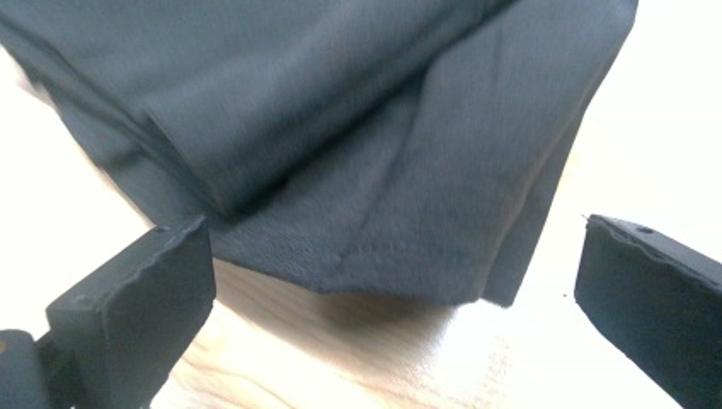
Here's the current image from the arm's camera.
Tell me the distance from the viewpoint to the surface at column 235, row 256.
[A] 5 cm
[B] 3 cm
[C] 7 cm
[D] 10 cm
D
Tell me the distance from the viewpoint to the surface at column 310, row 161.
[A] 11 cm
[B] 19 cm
A
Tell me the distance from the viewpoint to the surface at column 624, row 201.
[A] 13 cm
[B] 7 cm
A
